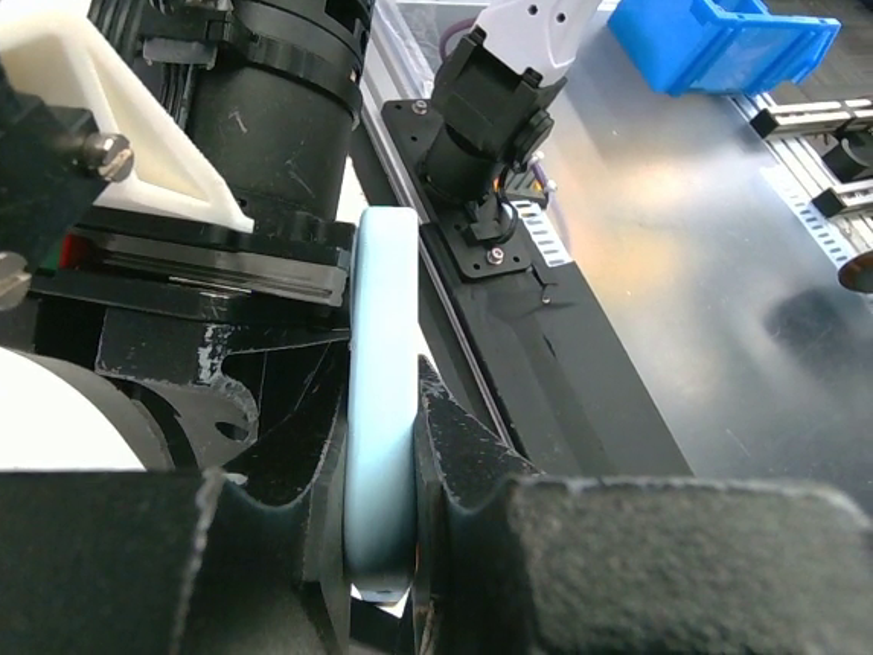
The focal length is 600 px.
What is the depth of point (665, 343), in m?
0.52
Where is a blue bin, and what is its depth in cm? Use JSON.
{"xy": [695, 26], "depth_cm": 65.1}
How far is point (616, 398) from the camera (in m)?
0.47
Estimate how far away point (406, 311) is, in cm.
11.4
